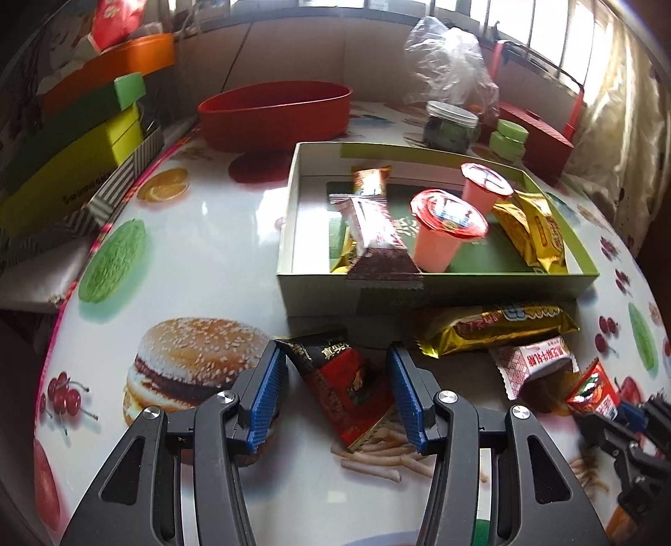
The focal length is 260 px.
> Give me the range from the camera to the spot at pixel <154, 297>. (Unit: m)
0.14m
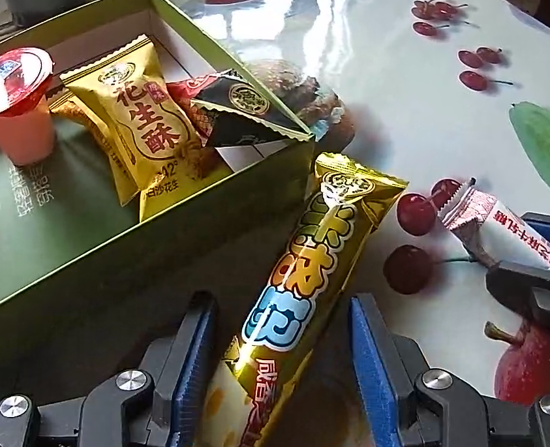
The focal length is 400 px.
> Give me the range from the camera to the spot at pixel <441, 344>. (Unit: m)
0.13m
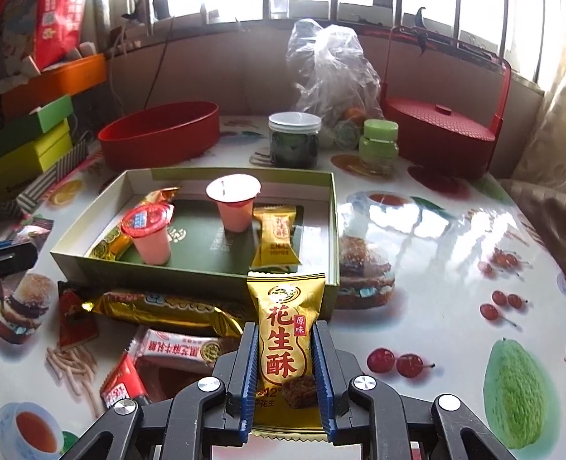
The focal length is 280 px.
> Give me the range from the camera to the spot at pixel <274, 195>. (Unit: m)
0.30m
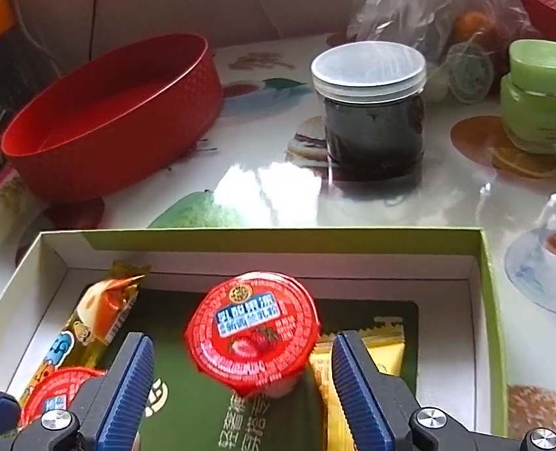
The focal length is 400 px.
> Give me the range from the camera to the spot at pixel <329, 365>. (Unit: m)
0.15m
